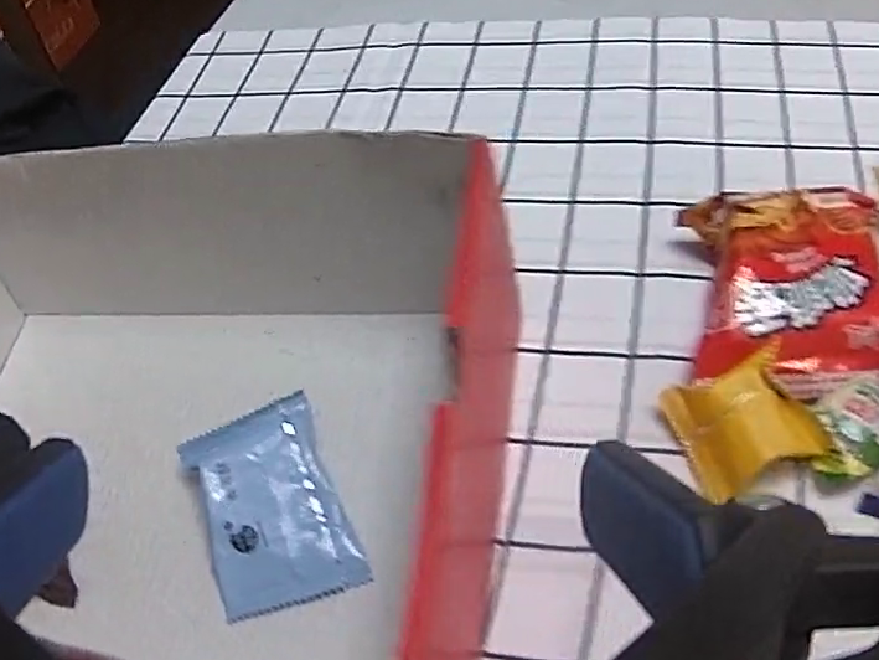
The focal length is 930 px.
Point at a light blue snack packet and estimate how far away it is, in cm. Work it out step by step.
Position in the image: (279, 532)
Edge pixels: (208, 528), (333, 487)
Size in the image = √((333 − 208)² + (528 − 487)²) = 132 px
Physical size ≈ 5.5 cm
Distance from the camera = focal length × physical size / size in the image = 930 × 5.5 / 132 = 38.8 cm
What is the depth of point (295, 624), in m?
0.345
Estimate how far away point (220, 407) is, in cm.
43.3
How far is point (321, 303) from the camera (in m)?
0.448
